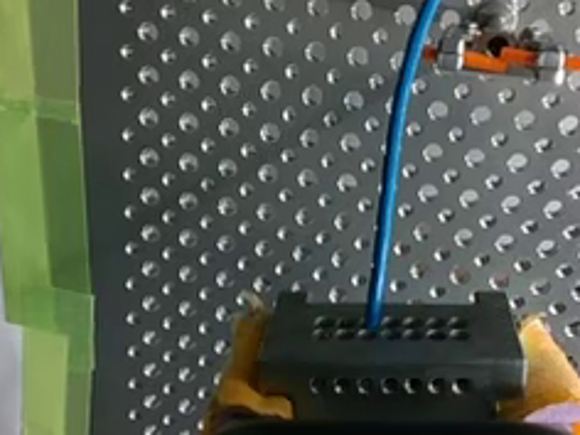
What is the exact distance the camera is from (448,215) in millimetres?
357

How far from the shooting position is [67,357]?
429 millimetres

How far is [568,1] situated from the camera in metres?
0.313

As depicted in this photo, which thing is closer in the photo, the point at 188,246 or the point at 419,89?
the point at 419,89

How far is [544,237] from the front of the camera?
1.131ft

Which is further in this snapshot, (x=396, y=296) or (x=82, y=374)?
(x=82, y=374)

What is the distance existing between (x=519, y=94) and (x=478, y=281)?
0.094 metres

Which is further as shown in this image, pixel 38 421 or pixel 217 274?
pixel 38 421

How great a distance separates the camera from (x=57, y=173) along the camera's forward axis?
15.56 inches

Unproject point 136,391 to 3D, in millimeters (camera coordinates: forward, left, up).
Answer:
(425, 85, -98)

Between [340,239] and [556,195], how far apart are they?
0.107 metres

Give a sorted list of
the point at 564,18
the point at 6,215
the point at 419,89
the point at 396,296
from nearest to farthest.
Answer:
the point at 564,18 < the point at 419,89 < the point at 396,296 < the point at 6,215

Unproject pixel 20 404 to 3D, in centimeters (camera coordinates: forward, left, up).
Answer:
(44.6, 15.4, -10.8)

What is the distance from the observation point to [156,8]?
0.358 meters

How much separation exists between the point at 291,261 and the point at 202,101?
9.0cm

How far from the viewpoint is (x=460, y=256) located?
0.357m

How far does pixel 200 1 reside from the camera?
13.86 inches

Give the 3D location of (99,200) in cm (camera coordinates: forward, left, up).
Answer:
(39.5, 9.6, 0.8)

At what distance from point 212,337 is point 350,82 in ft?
0.513

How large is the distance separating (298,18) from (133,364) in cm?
20.9

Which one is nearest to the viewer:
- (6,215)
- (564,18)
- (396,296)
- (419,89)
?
(564,18)

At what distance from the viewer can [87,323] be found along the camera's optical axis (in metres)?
0.419

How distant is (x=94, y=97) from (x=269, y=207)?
0.326ft
